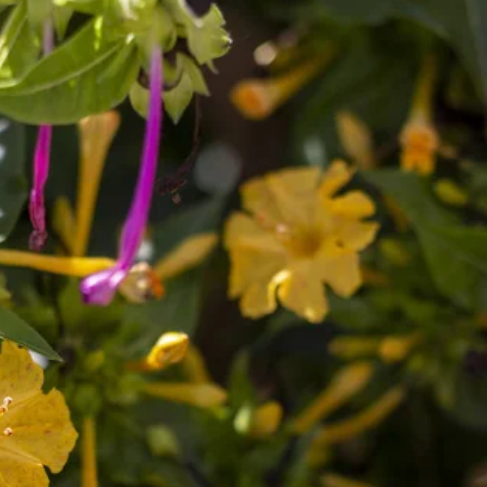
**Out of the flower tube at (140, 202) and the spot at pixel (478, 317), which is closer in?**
the flower tube at (140, 202)

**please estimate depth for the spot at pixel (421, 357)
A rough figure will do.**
roughly 416 millimetres

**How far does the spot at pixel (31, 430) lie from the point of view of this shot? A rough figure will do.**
roughly 321 millimetres

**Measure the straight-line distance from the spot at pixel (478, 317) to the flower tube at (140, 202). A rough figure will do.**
roughly 115 millimetres

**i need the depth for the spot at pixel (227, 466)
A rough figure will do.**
roughly 403 millimetres

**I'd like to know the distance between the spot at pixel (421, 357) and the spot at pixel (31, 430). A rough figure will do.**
roughly 124 millimetres

